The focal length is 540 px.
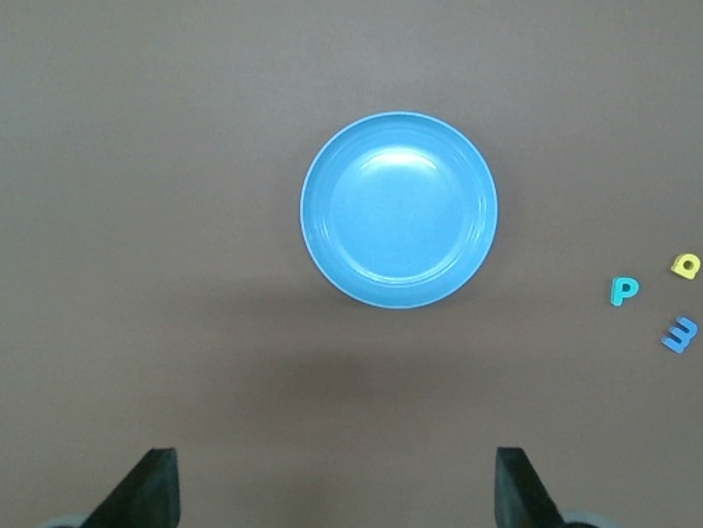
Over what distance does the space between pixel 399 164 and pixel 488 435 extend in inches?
12.45

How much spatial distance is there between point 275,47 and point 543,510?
1.687 ft

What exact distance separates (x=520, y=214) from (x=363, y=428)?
290 mm

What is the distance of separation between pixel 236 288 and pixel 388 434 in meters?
0.233

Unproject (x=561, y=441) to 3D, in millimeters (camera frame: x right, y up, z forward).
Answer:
(238, -200, 599)

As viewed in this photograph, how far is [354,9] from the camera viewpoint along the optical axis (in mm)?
528

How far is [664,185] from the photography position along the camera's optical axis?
54.8cm

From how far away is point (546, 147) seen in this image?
21.48 inches

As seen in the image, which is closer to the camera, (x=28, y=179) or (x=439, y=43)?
(x=439, y=43)

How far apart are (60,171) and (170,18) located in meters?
0.193

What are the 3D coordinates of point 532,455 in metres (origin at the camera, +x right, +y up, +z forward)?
(0.205, -0.216, 0.602)

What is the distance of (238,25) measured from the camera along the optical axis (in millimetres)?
534

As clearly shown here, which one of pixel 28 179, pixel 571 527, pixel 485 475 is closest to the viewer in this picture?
pixel 571 527

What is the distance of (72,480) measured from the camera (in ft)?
2.045

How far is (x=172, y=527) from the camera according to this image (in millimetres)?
153

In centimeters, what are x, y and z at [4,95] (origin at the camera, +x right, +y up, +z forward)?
(-35.1, 17.1, 55.3)

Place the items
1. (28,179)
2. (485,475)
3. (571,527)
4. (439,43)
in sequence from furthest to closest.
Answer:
(485,475) → (28,179) → (439,43) → (571,527)

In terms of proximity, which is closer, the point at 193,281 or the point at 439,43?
the point at 439,43

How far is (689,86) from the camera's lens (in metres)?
0.530

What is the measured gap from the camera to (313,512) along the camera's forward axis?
0.621 metres

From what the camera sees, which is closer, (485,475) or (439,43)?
(439,43)

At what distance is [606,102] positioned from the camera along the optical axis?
1.758 ft

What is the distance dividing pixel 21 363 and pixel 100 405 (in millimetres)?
96
